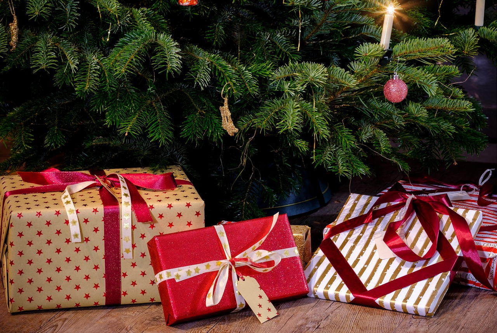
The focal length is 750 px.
[request] What's the distance to the red glitter gift box at (x=221, y=266) from the camera position in inches?
[reply] 41.2 inches.
[request] How far is the surface at (x=225, y=231) from me, looking through this camera in inches?
[reply] 42.0 inches.
[request] Please report the distance between the lens and the surface at (x=354, y=35). [inches]
[reply] 46.4 inches.
[request] Measure the surface at (x=310, y=23) to the red glitter gift box at (x=221, y=266), straight line. [inches]
[reply] 15.3 inches.
[request] I want to know how far the surface at (x=310, y=23) is from the camera. [inches]
[reply] 44.6 inches.
[request] How long would a straight line from the surface at (x=277, y=185) to the surface at (x=225, y=231) be in inches?
[reply] 9.9 inches.
